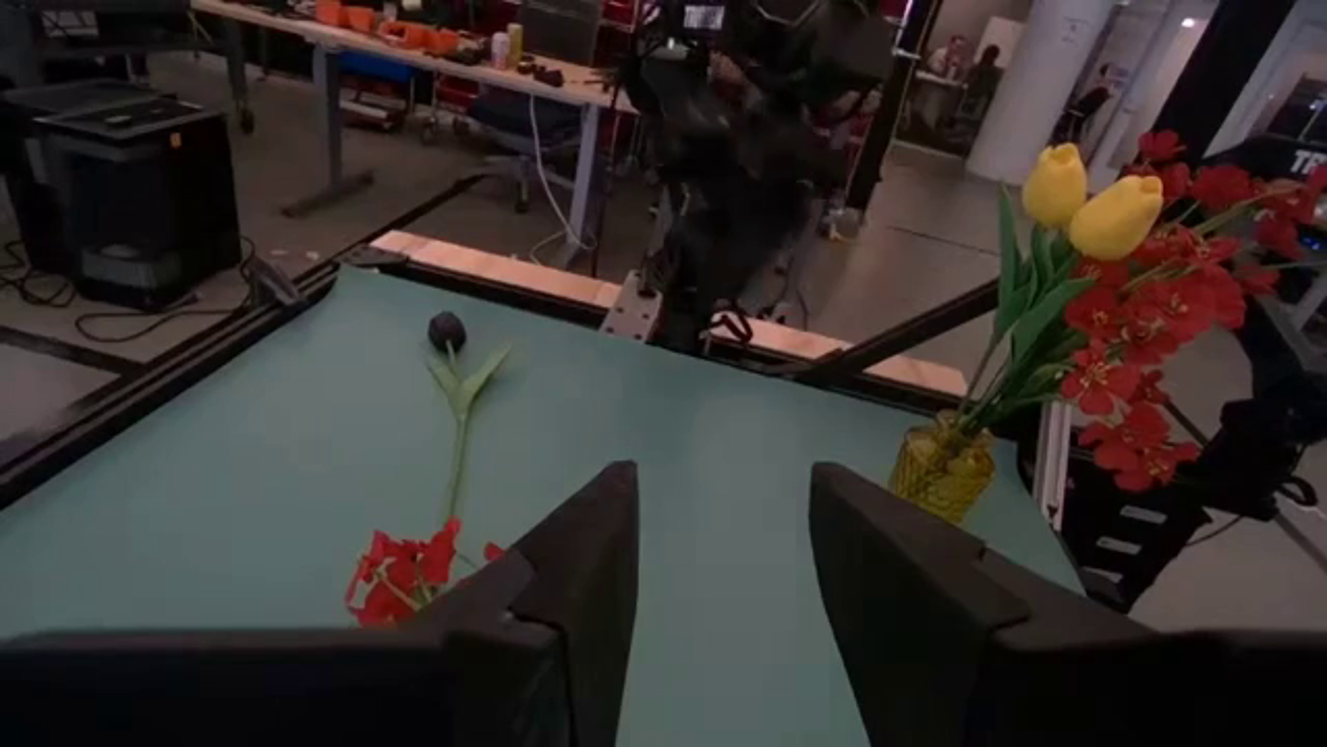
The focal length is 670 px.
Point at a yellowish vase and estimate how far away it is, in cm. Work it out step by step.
Location: (944, 476)
Edge pixels: (903, 442), (988, 484)
Apparent span = √((988 - 903)² + (484 - 442)²) = 95 px
Actual span ≈ 7.4 cm
Depth = focal length · actual span / apparent span = 670 · 7.4 / 95 = 52.2 cm
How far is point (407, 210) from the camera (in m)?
3.362
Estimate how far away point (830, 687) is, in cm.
41.8
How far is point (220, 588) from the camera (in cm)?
39.1
